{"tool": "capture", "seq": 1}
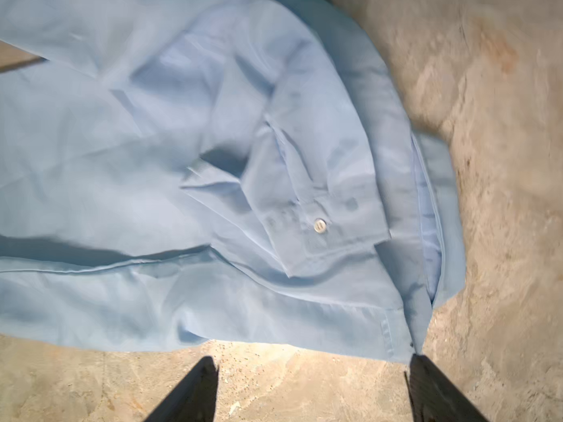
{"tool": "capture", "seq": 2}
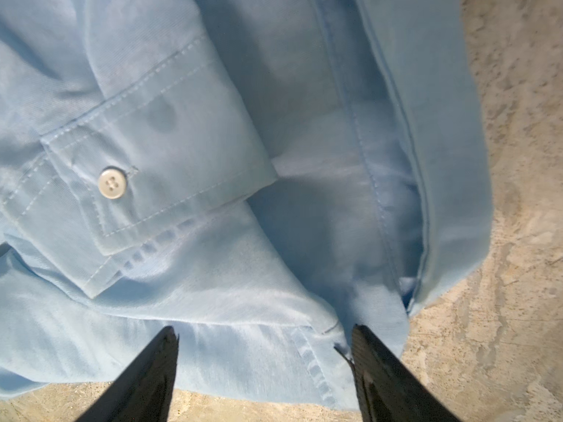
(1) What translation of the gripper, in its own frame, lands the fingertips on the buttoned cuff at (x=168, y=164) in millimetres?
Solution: 35 mm left, 56 mm up, 29 mm forward.
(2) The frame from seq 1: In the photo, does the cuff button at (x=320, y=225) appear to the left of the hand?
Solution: No.
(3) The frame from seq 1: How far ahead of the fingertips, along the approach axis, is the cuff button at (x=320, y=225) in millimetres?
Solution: 171 mm.
